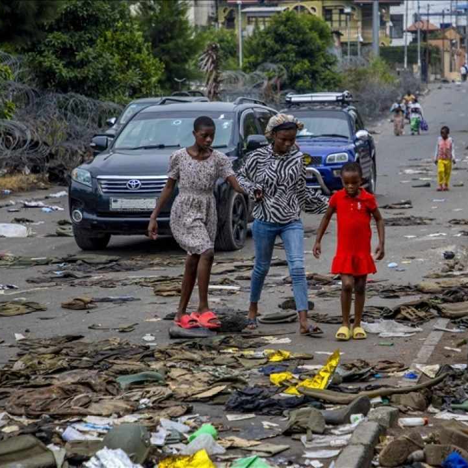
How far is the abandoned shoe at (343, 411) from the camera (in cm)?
597.3
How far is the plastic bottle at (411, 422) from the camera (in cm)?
606.6
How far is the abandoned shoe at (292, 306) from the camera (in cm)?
984.4
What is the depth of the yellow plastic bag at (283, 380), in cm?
694.1
